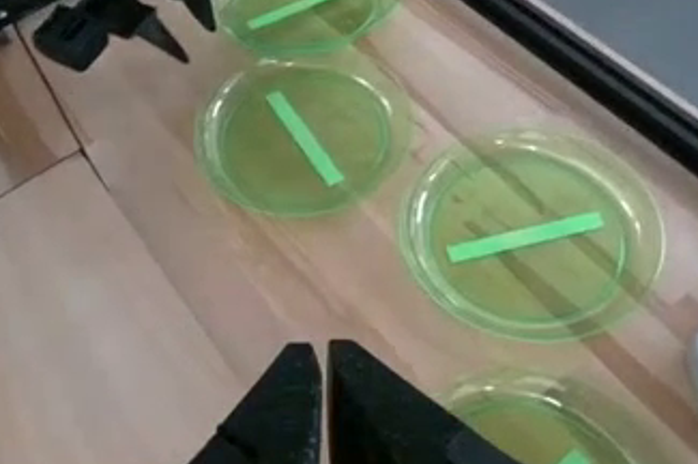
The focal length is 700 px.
For a 0.06 metres opening, is the green plate at pixel (529, 222) narrow enough?
Options: Yes | No
Answer: No
